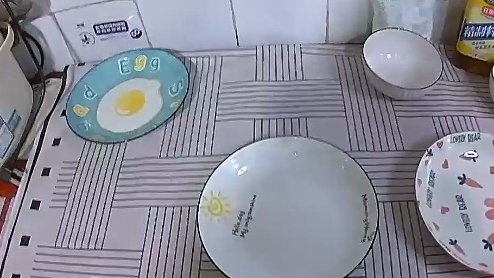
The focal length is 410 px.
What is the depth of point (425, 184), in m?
0.455
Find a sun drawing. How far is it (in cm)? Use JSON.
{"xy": [216, 207], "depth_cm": 48.1}
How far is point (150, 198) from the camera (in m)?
0.520
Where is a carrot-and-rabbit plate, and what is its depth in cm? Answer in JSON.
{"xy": [484, 199], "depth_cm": 44.6}
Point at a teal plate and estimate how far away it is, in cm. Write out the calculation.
Pixel: (137, 89)
Edges: (68, 123), (185, 68)
Apparent size = sqrt((185 - 68)^2 + (123 - 68)^2) = 129 px
Physical size: about 20.2 cm
Distance = focal length * physical size / apparent size = 410 * 20.2 / 129 = 64.2 cm
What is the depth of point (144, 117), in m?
0.599
